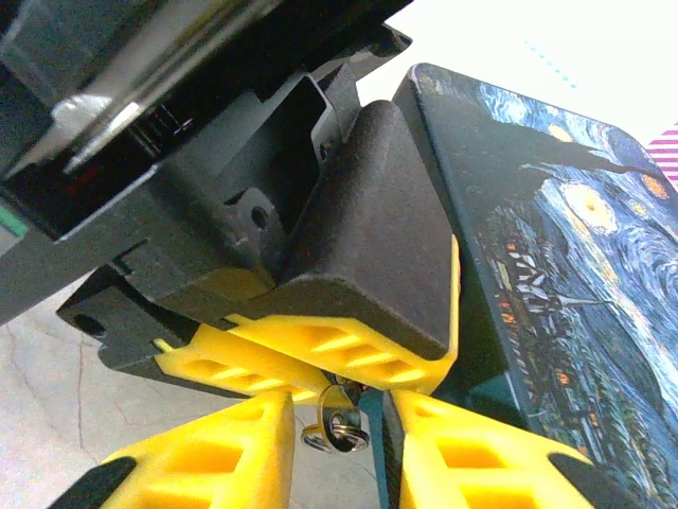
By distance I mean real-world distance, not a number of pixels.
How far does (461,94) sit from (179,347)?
0.135 metres

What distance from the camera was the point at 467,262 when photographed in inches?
4.37

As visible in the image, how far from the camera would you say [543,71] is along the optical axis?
426mm

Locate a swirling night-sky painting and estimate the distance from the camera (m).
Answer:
(552, 275), 0.117 m

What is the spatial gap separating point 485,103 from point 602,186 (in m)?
0.055

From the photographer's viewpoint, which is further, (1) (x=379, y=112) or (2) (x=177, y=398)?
(2) (x=177, y=398)

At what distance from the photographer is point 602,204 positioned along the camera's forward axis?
15.2 cm

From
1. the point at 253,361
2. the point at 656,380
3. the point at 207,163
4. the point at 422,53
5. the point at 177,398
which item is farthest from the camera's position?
the point at 422,53

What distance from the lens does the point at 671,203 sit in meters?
0.173

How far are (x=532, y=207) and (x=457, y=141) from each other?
3.2 centimetres

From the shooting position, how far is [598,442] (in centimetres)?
9.0

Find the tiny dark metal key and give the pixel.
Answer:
(339, 426)

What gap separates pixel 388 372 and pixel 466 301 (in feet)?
0.117

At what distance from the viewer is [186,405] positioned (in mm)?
131

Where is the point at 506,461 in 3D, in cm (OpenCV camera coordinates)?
(2.8, 3.3, 6.6)

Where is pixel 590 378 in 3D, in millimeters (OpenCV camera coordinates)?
(63, 30, 101)

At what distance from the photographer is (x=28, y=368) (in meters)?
0.120

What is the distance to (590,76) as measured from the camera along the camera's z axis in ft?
1.420

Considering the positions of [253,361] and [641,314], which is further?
[641,314]
